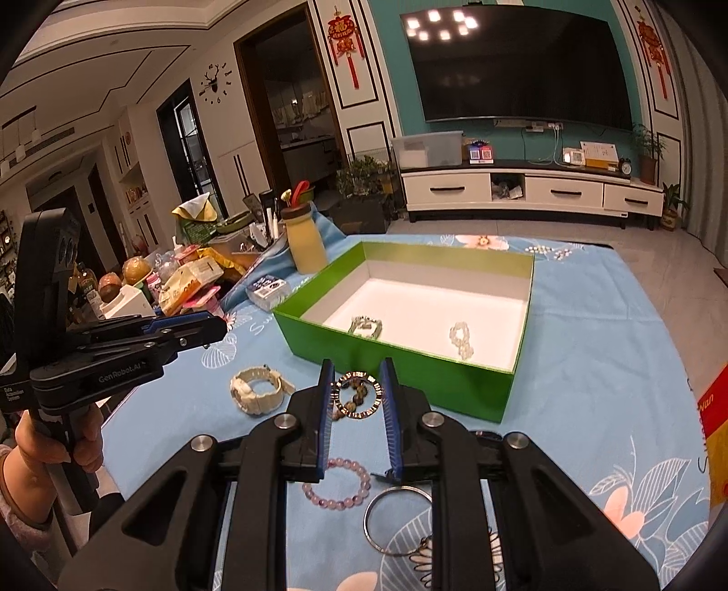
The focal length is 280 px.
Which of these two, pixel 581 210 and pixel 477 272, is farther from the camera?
pixel 581 210

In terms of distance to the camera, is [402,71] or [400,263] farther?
[402,71]

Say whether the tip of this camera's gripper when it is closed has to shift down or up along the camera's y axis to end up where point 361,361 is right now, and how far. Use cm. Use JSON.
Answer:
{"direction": "down", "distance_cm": 3.0}

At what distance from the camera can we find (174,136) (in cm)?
283.4

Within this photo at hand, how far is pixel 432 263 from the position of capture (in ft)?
1.339

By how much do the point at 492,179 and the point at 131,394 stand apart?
2.074 m

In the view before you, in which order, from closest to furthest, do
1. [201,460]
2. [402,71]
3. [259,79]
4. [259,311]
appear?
[201,460] < [259,311] < [402,71] < [259,79]

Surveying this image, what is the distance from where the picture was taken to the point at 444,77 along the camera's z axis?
58.08 inches

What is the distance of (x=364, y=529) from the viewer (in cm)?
16.5

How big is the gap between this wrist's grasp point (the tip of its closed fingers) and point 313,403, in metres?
0.041

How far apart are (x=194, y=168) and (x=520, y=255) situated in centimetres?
420.8

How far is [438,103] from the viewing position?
161.1 cm

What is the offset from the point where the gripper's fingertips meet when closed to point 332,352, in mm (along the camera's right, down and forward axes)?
(-31, 26, 174)

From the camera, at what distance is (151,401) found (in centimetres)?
32.9

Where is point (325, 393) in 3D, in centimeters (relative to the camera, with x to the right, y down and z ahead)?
(-1.3, 3.6, 9.8)

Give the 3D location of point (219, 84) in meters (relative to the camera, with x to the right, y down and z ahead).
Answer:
(-1.490, -2.257, 2.060)

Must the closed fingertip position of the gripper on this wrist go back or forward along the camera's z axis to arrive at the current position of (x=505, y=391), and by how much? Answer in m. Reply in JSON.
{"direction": "forward", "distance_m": 0.063}

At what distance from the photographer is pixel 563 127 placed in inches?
52.72

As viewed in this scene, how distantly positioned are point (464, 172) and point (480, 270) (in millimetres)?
1546

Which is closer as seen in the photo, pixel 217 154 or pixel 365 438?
pixel 365 438

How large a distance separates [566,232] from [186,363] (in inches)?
78.53

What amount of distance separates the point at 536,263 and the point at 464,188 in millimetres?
1467

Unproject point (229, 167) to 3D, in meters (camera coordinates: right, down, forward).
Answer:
(-1.465, -1.446, 2.656)

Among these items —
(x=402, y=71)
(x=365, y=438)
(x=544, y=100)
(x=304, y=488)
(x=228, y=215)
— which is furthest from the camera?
(x=228, y=215)

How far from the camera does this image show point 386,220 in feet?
6.320

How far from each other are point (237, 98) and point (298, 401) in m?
3.122

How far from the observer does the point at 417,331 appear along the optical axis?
13.96 inches
